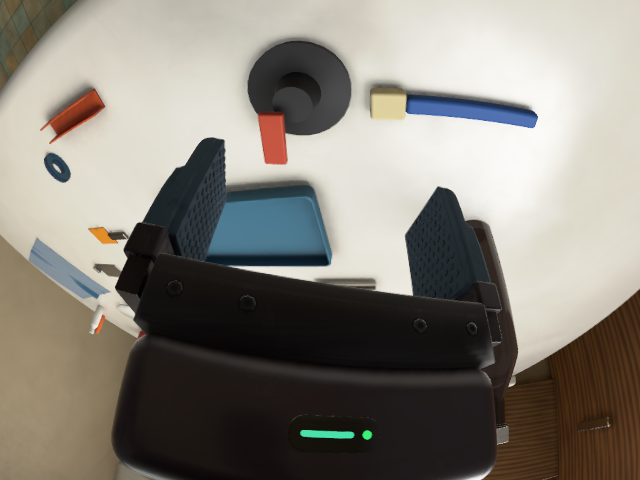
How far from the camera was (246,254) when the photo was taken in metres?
0.441

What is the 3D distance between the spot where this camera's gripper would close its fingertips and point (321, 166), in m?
0.171

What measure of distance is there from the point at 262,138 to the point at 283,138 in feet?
0.057

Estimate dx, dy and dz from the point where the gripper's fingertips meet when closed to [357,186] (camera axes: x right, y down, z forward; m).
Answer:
(0.038, -0.037, 0.178)

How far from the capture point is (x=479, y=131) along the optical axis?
228mm

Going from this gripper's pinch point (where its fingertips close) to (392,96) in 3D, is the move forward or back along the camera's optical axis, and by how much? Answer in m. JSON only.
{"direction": "forward", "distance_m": 0.075}

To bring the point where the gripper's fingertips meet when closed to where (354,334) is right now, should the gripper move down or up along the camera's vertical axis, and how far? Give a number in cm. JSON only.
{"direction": "down", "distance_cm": 4.4}

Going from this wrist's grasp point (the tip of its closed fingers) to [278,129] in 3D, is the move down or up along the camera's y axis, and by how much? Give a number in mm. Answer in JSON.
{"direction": "up", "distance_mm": 64}

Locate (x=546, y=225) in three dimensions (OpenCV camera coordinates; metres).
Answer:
(0.314, -0.020, 0.308)

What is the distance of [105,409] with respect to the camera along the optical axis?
5.169ft

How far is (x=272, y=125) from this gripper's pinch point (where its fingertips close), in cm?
11.0

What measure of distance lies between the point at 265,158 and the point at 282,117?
0.044 meters

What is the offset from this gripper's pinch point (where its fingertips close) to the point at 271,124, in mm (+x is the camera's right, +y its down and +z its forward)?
(-41, -67, 77)

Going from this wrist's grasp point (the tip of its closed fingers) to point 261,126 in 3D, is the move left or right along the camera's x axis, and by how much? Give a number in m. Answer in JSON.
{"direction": "left", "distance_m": 0.049}

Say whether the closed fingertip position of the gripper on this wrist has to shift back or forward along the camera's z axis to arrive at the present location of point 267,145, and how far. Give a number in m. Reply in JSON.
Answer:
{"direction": "forward", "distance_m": 0.094}

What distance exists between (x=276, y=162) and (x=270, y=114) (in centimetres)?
4.7

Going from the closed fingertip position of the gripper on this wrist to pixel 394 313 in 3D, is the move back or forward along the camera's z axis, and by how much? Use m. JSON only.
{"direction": "back", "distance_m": 0.061}

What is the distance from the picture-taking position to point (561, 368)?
1354 mm

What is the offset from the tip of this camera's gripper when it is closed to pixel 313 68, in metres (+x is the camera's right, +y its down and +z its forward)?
(-0.008, -0.114, 0.069)

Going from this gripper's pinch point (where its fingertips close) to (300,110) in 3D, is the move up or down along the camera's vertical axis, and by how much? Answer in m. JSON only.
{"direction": "up", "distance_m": 0.078}
